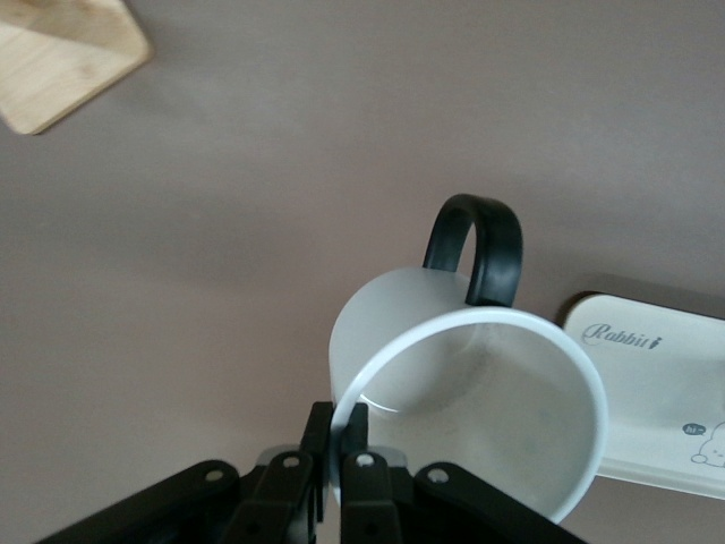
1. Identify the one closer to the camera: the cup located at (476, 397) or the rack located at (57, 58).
the cup
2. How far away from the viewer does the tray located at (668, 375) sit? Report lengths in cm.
49.3 cm
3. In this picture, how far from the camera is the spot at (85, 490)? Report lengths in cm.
56.0 cm
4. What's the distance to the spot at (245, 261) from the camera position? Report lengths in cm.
46.8 cm
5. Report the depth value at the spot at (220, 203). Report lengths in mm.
450 mm
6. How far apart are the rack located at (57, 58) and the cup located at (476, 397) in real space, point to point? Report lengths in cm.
46.9 cm
